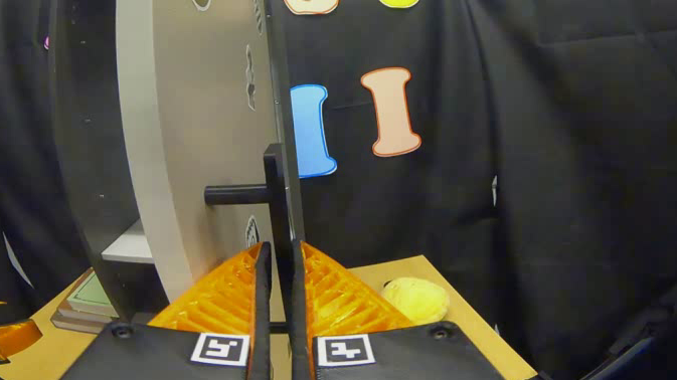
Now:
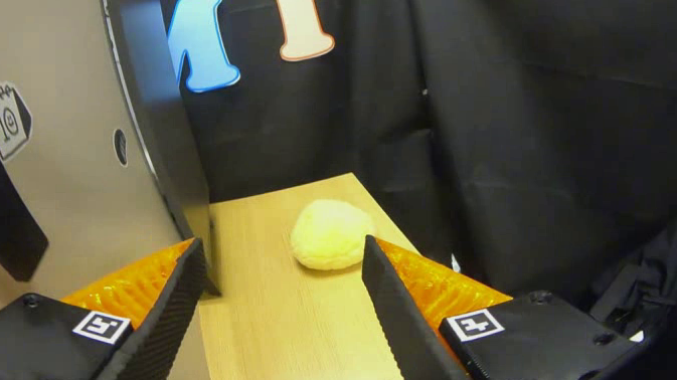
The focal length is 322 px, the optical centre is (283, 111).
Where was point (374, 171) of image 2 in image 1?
[441, 253]
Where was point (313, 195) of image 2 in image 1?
[391, 273]
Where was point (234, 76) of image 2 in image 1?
[332, 167]
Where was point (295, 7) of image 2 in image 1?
[389, 107]
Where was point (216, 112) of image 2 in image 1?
[316, 195]
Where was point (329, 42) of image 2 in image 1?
[416, 141]
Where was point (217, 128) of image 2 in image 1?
[316, 209]
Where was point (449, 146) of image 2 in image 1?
[511, 233]
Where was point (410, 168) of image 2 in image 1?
[474, 252]
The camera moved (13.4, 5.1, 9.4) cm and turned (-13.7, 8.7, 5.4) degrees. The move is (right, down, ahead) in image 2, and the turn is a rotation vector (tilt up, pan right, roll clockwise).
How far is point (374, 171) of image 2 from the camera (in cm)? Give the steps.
Same point in image 1: (441, 253)
Lens distortion: too large to triangulate
Depth by eye: about 96.3 cm
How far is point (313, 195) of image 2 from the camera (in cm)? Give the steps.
Same point in image 1: (391, 273)
Lens distortion: too large to triangulate
Depth by eye: about 81.9 cm
